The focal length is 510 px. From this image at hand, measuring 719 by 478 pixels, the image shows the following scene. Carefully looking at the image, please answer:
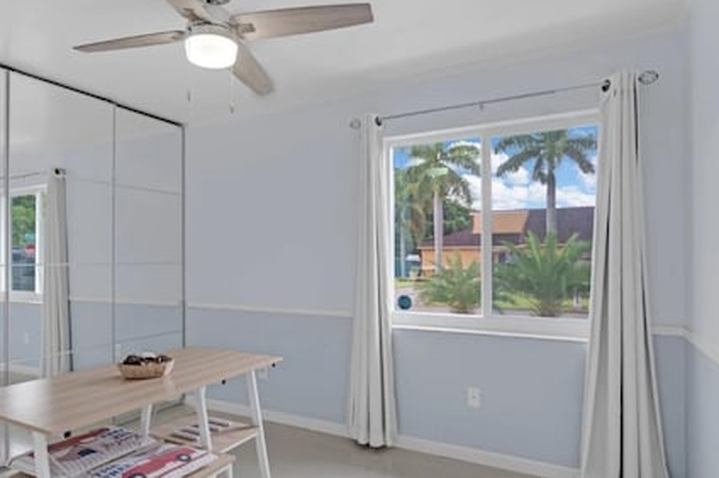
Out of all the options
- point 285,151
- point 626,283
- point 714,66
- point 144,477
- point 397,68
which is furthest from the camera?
point 285,151

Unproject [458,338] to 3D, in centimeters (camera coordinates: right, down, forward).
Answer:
(62, 64, 333)

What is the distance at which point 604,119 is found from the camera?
2972mm

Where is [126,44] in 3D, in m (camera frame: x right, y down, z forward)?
(-0.99, -0.82, 2.11)

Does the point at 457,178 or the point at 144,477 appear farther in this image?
the point at 457,178

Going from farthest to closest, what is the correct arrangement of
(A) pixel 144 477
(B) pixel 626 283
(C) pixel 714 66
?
(B) pixel 626 283
(C) pixel 714 66
(A) pixel 144 477

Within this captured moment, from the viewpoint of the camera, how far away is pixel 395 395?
3.46 meters

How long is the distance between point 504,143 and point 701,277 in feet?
4.38

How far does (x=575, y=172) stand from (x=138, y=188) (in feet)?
10.6

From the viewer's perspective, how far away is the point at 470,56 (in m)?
3.21

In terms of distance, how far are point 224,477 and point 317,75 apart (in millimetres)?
2467

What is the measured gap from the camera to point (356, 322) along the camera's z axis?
11.5ft

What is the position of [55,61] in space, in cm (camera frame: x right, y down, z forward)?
(-184, -107, 295)

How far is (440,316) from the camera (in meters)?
3.47

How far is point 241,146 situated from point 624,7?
2677 millimetres

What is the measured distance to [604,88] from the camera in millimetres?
2980

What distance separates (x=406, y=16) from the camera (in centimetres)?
265

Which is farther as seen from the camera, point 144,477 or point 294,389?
point 294,389

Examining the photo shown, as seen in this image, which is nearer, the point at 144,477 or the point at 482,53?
the point at 144,477

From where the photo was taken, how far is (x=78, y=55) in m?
2.88

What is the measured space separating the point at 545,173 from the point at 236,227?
231cm

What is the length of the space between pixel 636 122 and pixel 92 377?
297 centimetres

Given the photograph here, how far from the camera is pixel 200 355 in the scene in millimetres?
2569
